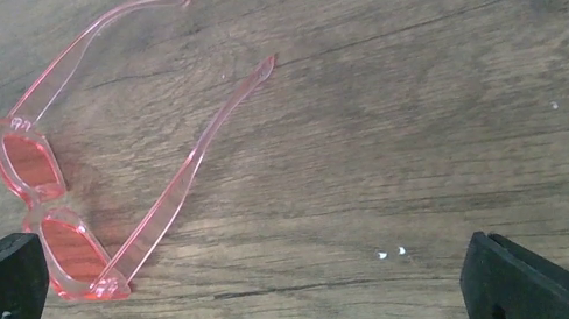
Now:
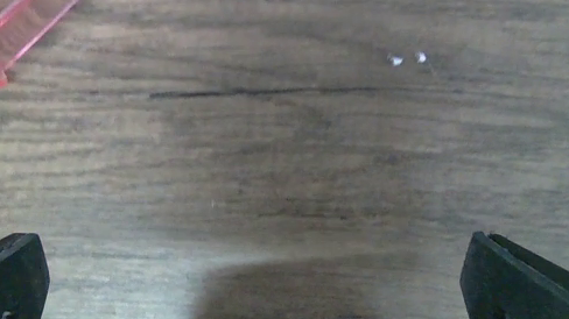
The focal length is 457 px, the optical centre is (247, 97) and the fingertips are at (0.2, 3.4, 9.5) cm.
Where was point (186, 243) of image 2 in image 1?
out of view
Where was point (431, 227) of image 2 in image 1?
out of view
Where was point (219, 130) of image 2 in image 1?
out of view
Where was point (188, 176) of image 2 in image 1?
out of view
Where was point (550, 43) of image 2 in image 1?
[509, 226]
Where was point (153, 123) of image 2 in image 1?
out of view
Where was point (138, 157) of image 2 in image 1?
out of view
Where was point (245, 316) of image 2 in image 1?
out of view
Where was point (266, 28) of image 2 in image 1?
[286, 238]
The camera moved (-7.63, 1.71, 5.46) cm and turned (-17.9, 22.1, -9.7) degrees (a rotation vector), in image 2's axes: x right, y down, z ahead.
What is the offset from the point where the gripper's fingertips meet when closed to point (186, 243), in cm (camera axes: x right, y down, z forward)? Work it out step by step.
Same point in image 1: out of view, so can't triangulate
Depth by eye ≈ 14.8 cm
Right of the camera = (x − centre x) × depth / focal length = (186 − 247) × 14.8 / 457 = -2.0 cm
Down from the camera = (y − centre y) × depth / focal length = (243 − 97) × 14.8 / 457 = 4.7 cm
Offset = (right, down, depth) − fingertips = (-2.0, 4.7, 14.8) − (0.2, 3.4, 9.5) = (-2.2, 1.3, 5.3) cm
Is that point where the fingertips would close? no
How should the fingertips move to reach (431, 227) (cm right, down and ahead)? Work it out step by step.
Same point in image 1: out of view, so can't triangulate
Depth by eye ≈ 14.1 cm
Right of the camera ≈ 5.8 cm
Down from the camera ≈ 4.1 cm
Offset = (right, down, depth) − fingertips = (5.8, 4.1, 14.1) − (0.2, 3.4, 9.5) = (5.6, 0.7, 4.6) cm
Is that point where the fingertips would close? no
